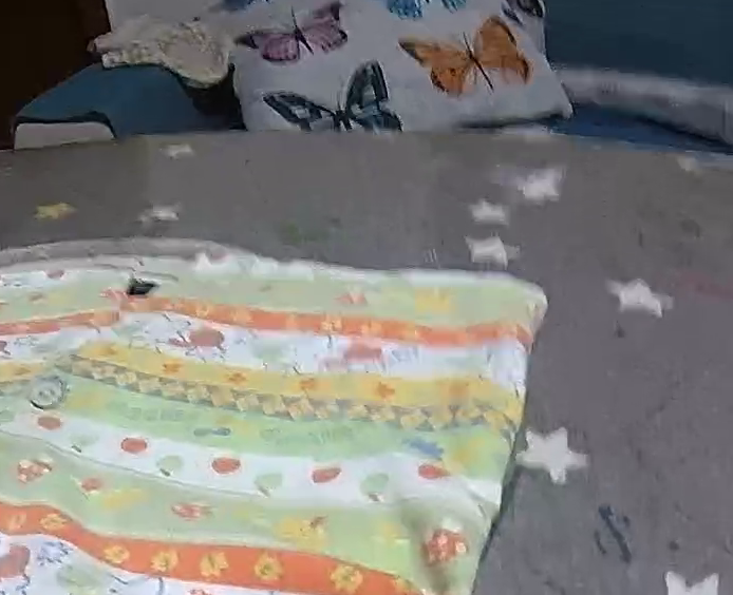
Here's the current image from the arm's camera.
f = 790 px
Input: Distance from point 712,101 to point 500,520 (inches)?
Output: Looks like 67.2 inches.
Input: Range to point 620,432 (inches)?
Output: 9.8 inches or so.
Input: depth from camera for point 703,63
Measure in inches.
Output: Maybe 64.4 inches.
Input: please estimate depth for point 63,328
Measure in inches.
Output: Around 12.5 inches.
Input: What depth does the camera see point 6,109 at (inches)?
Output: 87.8 inches or so.
